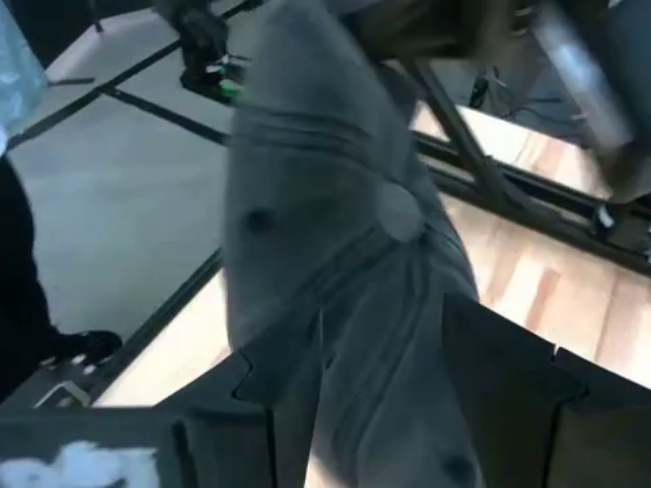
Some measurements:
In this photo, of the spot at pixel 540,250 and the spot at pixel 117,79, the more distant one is the spot at pixel 117,79.
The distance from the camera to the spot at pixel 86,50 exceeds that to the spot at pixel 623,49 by 2.26 metres.
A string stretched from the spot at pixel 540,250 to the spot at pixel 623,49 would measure 0.43 metres.
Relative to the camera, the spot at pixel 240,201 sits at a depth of 0.16 metres.
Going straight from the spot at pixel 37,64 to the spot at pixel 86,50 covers 0.36 metres.
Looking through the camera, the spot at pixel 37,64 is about 2.05 metres away.
